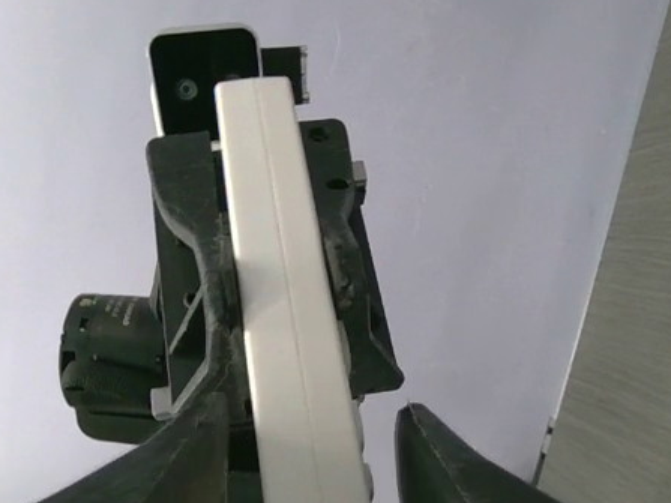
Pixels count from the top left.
from the fingertips, is the remote @ x=291, y=373 under 1.3cm away
Write 1 for yes and 0 for no. 0
